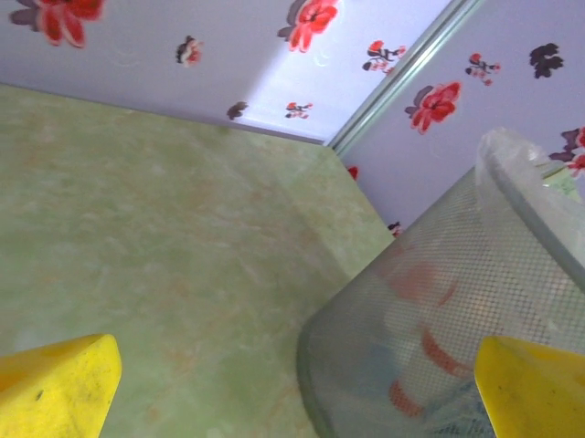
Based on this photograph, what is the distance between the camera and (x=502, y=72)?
64.9 centimetres

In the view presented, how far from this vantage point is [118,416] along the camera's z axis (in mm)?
268

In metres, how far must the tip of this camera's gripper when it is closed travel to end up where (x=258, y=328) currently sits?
0.316

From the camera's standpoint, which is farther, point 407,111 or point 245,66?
point 407,111

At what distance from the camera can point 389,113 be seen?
802mm

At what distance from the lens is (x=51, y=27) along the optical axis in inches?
15.80

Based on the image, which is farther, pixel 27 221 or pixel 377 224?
pixel 377 224

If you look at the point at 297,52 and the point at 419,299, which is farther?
the point at 297,52

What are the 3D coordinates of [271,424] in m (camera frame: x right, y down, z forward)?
(-0.019, 0.193, 0.334)

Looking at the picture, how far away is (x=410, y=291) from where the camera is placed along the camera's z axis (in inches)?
11.66

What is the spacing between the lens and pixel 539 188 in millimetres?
229

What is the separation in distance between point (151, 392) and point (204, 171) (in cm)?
30.7

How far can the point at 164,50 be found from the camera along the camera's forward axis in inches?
19.16

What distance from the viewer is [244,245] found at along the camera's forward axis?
0.466 meters

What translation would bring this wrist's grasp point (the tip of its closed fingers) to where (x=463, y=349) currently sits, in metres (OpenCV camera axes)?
(0.122, 0.064, 0.160)

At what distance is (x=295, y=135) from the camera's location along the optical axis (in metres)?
0.777

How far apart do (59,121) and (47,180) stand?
0.097 metres

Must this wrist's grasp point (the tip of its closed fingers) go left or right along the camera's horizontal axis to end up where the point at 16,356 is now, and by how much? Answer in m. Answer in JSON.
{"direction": "left", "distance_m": 0.061}

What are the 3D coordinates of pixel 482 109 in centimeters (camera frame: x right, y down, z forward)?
(35.8, -20.6, 67.3)

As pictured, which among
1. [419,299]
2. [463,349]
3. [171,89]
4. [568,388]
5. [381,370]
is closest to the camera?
[568,388]

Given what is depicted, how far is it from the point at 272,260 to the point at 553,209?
327mm

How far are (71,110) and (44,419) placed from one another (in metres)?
0.462

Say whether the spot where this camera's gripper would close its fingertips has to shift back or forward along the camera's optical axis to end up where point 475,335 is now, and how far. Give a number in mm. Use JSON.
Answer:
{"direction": "forward", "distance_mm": 150}

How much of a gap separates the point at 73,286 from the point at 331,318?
0.805 ft

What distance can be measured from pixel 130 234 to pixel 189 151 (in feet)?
0.622

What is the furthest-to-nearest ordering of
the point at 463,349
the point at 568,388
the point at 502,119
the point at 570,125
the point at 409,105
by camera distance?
the point at 409,105 > the point at 502,119 > the point at 570,125 > the point at 463,349 > the point at 568,388

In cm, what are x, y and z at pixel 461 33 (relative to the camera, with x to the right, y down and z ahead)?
(32.9, -36.2, 69.3)
